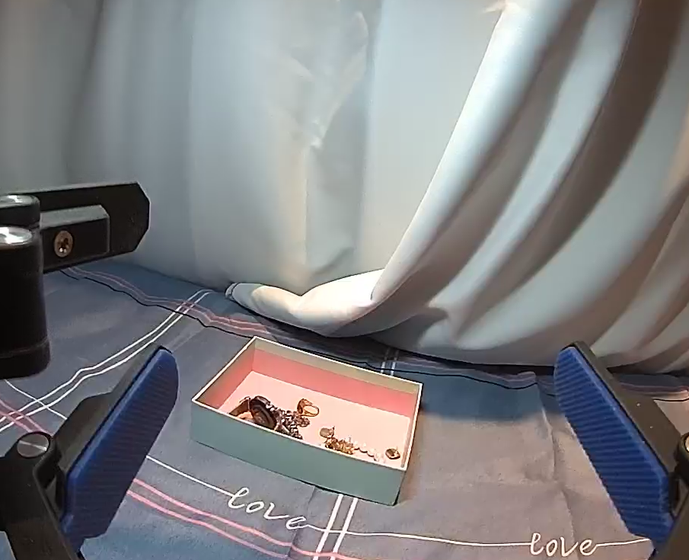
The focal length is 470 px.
Could you estimate how far the point at column 231, row 369 is from the camera? Give it in centimetres. Spell it out.
forty-nine centimetres
What's the range from the camera to the point at column 539, row 417? Give it in centimetres. Spell it out.
fifty-two centimetres
How far off is the point at column 137, row 191 from whoever took this picture? Give it in centimetres. Spell it out.
eleven centimetres
how much deeper in the frame is the point at column 357, row 374 than the point at column 585, row 525
Give it in centimetres. Spell it out.
seventeen centimetres
